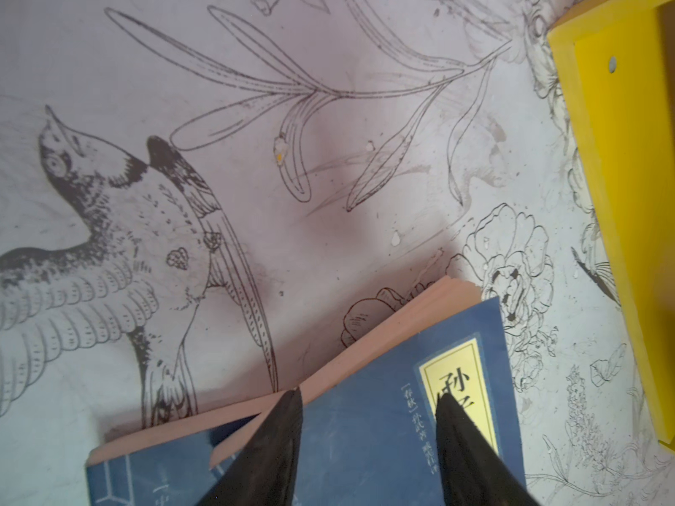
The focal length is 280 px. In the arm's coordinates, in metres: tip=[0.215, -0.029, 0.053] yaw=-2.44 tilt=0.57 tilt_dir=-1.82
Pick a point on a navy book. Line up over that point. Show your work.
Navy book: at (368, 450)
Going straight down, the gripper lands at: (337, 374)
Gap right in the picture ≈ 0.011 m
Gap up in the picture ≈ -0.035 m
Picture right, in the arm's axes = (cos(yaw), sin(yaw)) = (cos(-2.44), sin(-2.44)) = (-0.764, -0.645)
Picture up, in the arm's axes = (-sin(yaw), cos(yaw)) = (0.645, -0.764)
Move = gap right * picture right + gap up * picture up = 0.011 * (-0.764, -0.645) + (-0.035) * (0.645, -0.764) = (-0.031, 0.020) m
Target = tip + move = (0.215, -0.029) + (-0.031, 0.020) = (0.184, -0.009) m
Distance to move = sqrt((-0.031)^2 + 0.020^2) = 0.037 m
Already lined up (within 0.02 m)? 0.037 >= 0.02, so no
